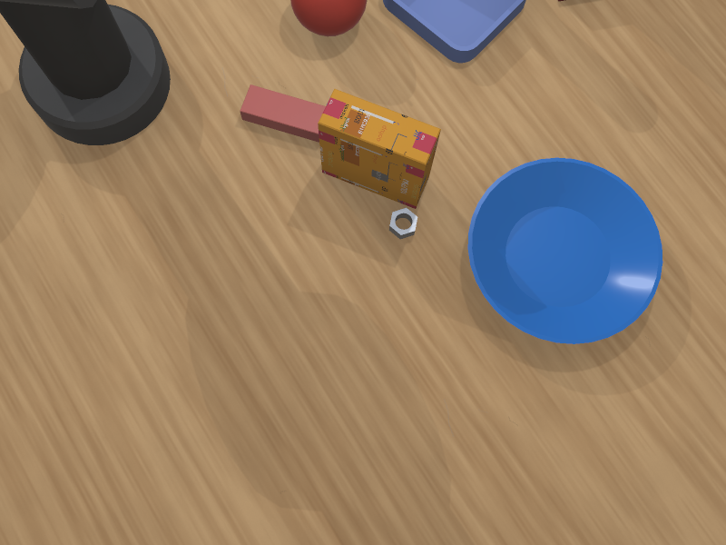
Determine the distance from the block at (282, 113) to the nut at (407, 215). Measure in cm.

12.4 cm.

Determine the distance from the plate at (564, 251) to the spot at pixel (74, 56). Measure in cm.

37.2 cm.

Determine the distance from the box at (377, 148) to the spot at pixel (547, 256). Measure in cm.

15.8 cm.

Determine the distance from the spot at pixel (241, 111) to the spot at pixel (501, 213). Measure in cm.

21.2 cm.

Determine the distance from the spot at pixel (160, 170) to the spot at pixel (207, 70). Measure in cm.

9.2 cm.

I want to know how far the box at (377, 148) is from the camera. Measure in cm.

51.1 cm.

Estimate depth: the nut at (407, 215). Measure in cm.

57.6 cm.

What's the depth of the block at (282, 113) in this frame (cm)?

58.8 cm.

